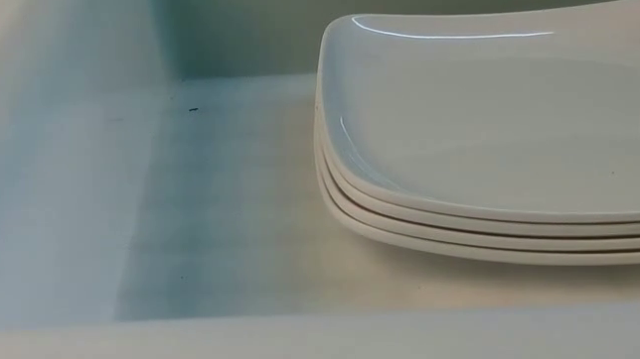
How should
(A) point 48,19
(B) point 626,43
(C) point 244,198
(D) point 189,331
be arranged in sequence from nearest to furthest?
(D) point 189,331 → (A) point 48,19 → (C) point 244,198 → (B) point 626,43

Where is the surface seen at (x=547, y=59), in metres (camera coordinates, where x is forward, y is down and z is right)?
(0.527, -0.068, 0.129)

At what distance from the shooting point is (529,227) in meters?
0.371

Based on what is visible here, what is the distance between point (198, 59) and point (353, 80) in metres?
0.131

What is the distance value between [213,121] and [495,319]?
1.293 ft

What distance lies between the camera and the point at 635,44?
0.534 metres

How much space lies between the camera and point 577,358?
143 millimetres

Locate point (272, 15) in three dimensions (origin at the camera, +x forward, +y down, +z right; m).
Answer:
(0.576, -0.103, -0.030)

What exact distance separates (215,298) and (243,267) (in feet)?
0.085

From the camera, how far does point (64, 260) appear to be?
1.026 feet

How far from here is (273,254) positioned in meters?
0.404

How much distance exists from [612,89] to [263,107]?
0.197 m

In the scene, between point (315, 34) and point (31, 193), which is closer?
point (31, 193)

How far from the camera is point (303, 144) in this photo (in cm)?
50.3

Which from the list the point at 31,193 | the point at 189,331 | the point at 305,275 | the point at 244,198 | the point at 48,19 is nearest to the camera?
the point at 189,331

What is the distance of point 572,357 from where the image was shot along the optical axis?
14.3 cm

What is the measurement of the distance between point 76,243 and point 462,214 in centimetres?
15.5

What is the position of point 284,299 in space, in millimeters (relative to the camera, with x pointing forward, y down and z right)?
(373, 51, -15)

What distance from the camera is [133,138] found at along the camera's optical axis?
457 mm

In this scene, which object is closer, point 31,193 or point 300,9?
point 31,193

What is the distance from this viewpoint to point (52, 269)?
29.9 cm

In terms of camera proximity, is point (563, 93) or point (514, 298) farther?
point (563, 93)

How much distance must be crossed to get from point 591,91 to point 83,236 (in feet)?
0.945
